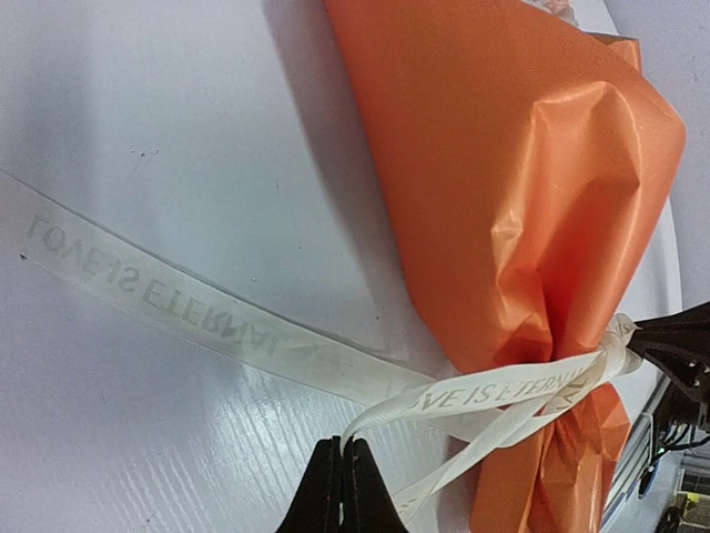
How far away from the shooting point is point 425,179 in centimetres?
13.0

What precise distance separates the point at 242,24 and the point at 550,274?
0.176 m

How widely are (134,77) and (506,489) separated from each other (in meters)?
0.263

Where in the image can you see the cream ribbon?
(499, 401)

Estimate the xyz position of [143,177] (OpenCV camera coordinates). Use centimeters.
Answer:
(-8.0, -3.3, 13.3)

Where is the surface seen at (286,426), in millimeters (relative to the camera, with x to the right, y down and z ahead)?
(-26, 73, 152)

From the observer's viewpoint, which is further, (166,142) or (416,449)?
(416,449)

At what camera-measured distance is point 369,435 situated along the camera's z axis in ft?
0.561

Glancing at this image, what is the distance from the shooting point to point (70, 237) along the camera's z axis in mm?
117

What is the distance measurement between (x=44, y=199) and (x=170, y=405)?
0.312 ft

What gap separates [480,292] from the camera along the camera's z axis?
0.128m

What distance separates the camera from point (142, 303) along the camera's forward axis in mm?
130

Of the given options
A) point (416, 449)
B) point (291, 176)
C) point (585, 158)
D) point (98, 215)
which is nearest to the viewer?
point (585, 158)

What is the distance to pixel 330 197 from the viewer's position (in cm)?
17.1

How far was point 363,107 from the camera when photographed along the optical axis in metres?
0.153

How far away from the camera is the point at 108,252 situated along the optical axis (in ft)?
0.409

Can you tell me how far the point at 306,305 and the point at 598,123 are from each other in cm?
13.0

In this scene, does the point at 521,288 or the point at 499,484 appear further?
the point at 499,484
